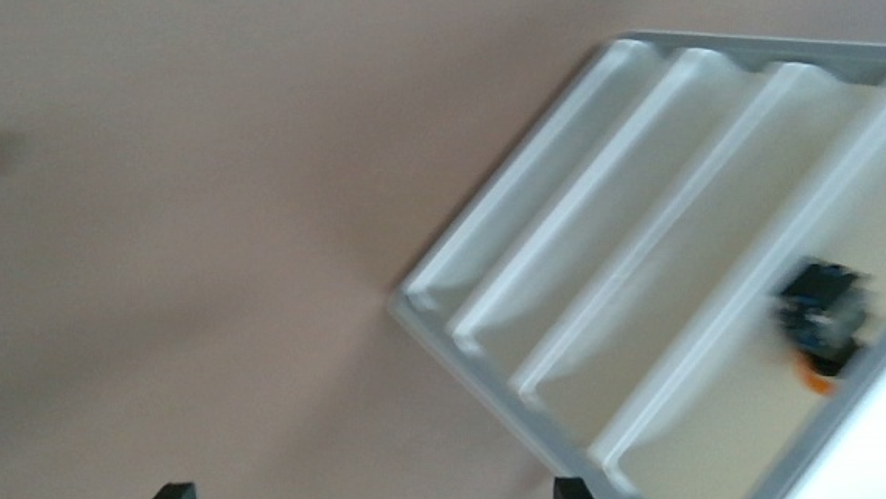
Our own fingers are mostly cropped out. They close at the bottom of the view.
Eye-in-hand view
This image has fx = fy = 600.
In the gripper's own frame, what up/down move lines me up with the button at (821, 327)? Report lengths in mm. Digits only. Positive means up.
22

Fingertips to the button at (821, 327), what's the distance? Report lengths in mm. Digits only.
235

